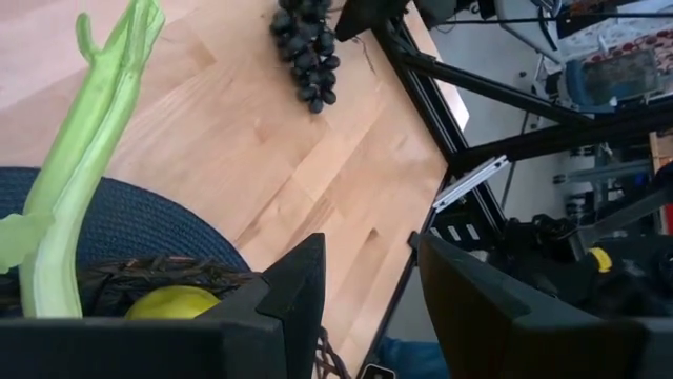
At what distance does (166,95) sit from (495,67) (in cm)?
383.0

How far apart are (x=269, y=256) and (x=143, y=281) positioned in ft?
0.49

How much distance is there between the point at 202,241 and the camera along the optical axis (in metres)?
0.30

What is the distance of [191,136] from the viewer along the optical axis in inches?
12.47

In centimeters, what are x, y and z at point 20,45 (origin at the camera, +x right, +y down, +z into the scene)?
(-22.6, -10.4, 23.9)

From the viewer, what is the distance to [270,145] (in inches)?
14.86

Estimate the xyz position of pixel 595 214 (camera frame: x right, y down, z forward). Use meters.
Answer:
(0.507, 0.042, 0.667)

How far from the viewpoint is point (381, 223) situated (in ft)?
1.61

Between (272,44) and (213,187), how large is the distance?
0.19 m

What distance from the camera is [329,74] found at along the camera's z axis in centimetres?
42.2

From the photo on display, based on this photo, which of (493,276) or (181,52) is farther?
(181,52)

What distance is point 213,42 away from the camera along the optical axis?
346 mm

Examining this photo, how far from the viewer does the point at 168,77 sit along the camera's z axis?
30.9 cm

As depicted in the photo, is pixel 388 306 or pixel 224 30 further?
pixel 388 306

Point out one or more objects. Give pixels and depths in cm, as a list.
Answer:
- dark round mat [138,227]: 27.1 cm
- pale green celery stalk [73,180]: 12.8 cm

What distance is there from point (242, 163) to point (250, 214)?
0.172ft

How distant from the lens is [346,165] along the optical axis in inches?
18.00

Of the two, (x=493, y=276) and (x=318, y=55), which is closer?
(x=493, y=276)
